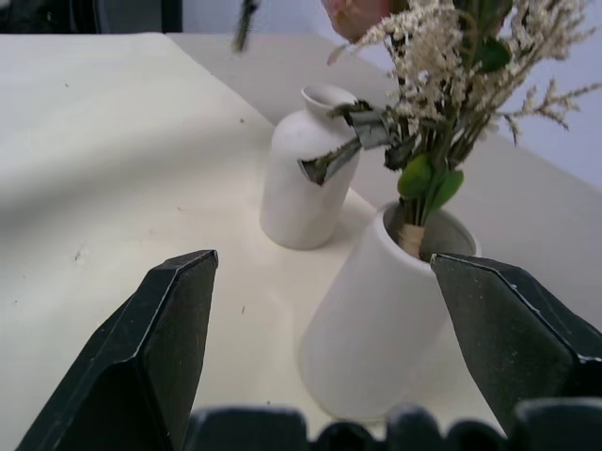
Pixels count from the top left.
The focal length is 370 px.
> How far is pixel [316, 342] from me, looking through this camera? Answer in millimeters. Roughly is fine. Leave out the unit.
240
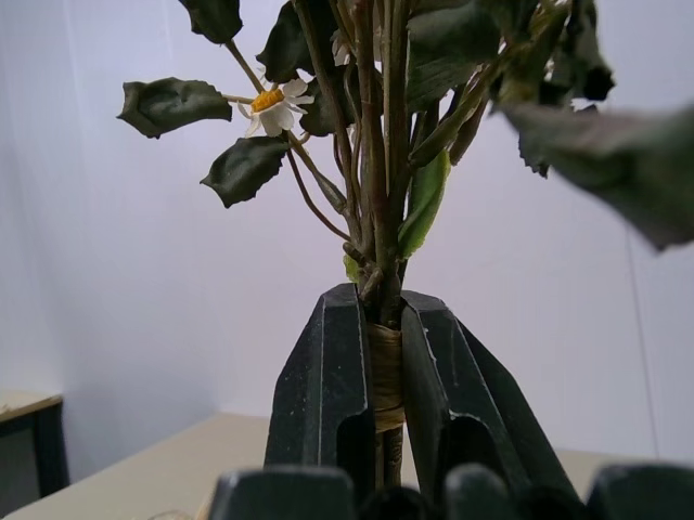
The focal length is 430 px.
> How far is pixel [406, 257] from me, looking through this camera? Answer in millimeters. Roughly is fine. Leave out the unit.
100
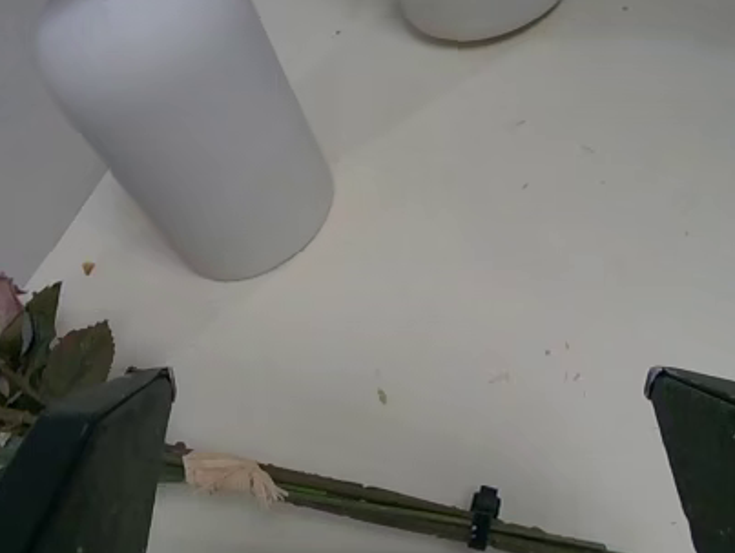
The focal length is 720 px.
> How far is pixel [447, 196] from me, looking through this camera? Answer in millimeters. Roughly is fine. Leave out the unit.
297
